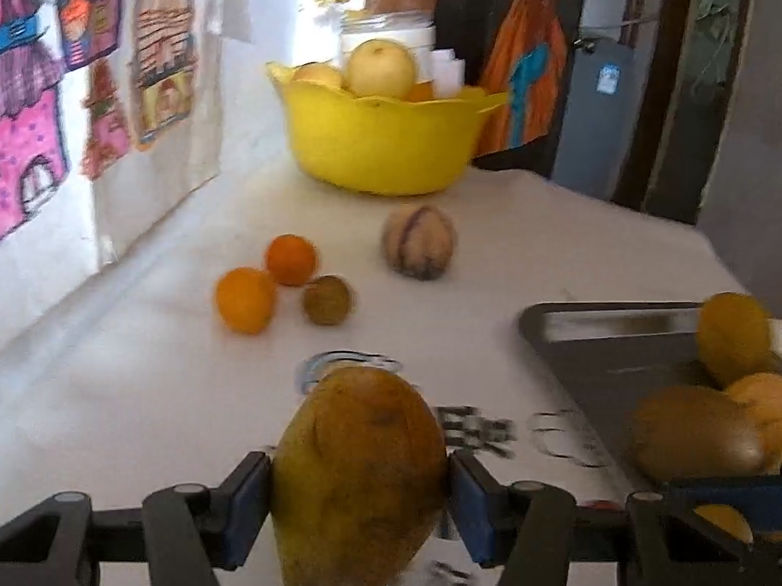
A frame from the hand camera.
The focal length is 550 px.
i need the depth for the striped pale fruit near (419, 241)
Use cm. 33.6
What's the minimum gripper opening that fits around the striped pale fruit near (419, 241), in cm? 4.9
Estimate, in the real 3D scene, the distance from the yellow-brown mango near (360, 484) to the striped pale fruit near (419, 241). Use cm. 22.8
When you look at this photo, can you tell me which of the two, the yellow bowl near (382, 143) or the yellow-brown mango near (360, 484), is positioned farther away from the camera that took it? yellow bowl
